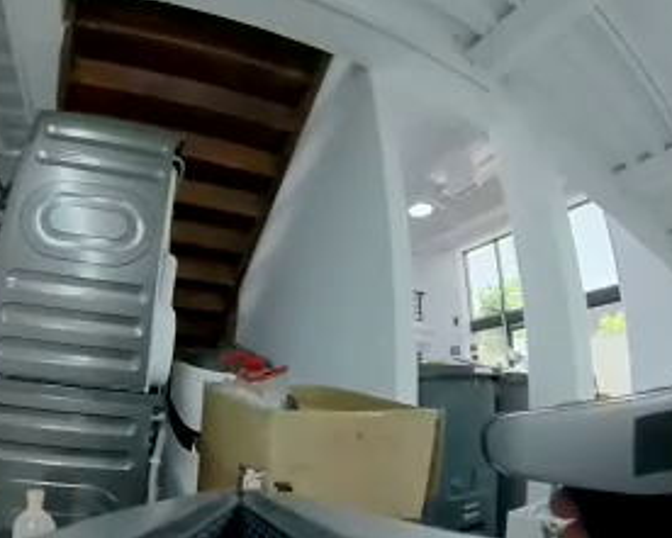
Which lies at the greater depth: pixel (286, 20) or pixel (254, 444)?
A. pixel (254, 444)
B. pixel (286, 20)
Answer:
B.
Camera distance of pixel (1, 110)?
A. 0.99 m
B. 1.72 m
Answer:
B.
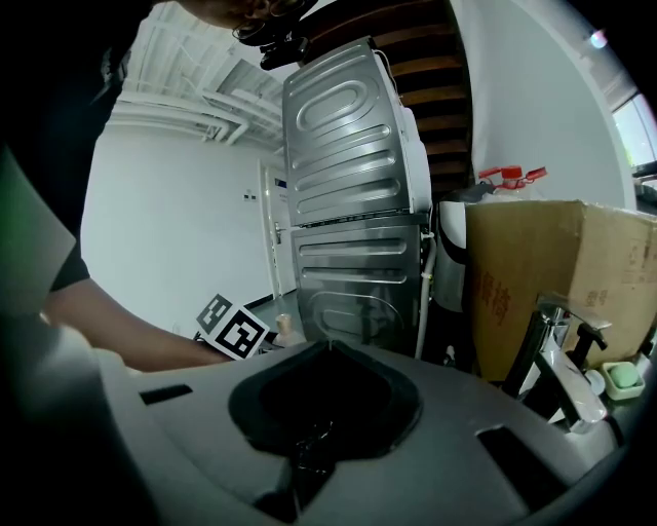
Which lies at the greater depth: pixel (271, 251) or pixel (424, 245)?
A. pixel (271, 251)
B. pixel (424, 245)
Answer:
A.
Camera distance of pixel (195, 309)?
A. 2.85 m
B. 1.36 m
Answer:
B.
